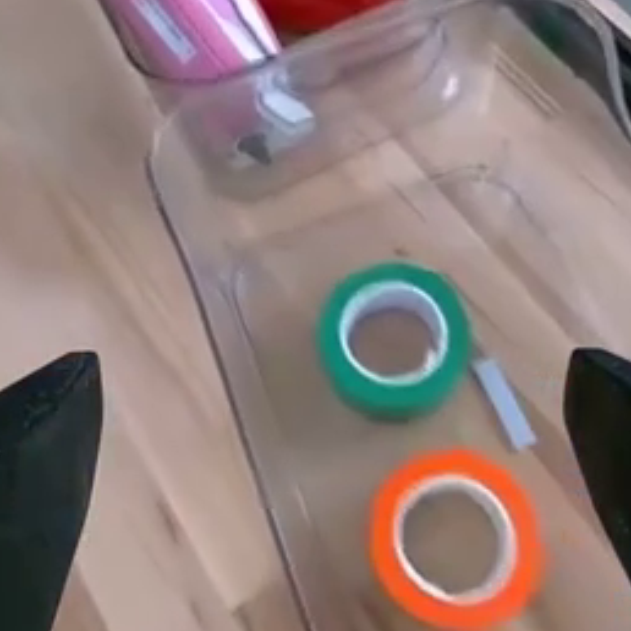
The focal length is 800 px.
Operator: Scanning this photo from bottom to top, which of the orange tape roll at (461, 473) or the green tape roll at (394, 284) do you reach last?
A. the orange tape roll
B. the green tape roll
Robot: B
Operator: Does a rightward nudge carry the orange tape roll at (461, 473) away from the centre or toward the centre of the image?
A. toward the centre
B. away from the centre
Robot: B
